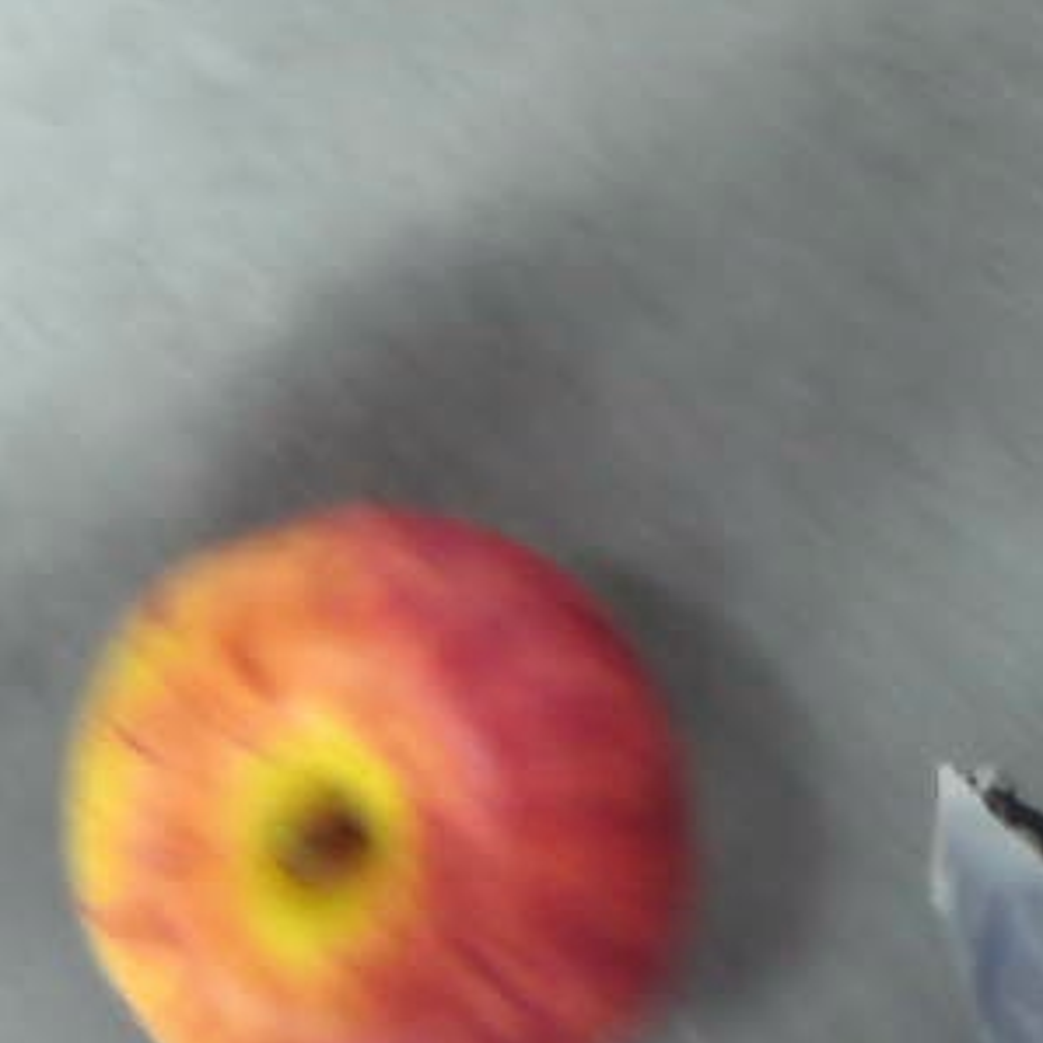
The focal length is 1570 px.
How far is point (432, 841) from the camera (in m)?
0.164
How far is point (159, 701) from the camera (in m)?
0.177
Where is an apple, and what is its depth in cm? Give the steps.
Position in the image: (383, 834)
Opposite edges: (93, 948), (659, 705)
Apparent span = √((659 − 93)² + (948 − 705)²) = 616 px
True span ≈ 6.9 cm
Distance from the camera = focal length × true span / apparent span = 1570 × 6.9 / 616 = 17.6 cm
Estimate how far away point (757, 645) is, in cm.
22.1
